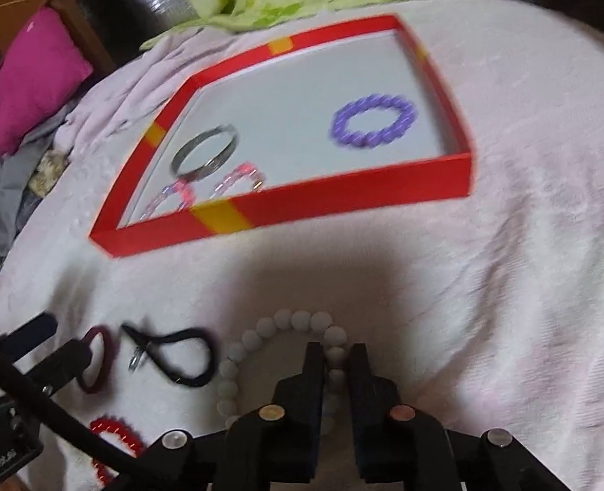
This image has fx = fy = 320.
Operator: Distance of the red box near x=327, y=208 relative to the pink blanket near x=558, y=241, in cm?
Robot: The real-world distance between the pink blanket near x=558, y=241 and the red box near x=327, y=208 is approximately 12.2 centimeters.
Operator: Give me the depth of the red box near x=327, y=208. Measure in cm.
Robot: The camera is separated from the red box near x=327, y=208 by 16.5 centimeters.
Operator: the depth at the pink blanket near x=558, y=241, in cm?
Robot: In camera coordinates, the pink blanket near x=558, y=241 has a depth of 11.7 centimeters.
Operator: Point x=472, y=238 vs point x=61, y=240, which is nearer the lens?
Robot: Of point x=472, y=238 and point x=61, y=240, the lower depth value goes to point x=472, y=238.
